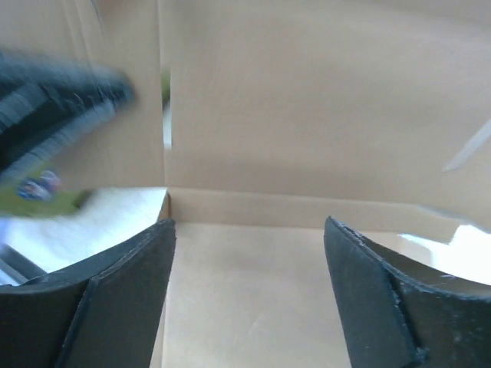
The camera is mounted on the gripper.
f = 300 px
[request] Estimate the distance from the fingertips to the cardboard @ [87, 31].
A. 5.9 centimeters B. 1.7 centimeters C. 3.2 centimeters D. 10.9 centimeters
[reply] D
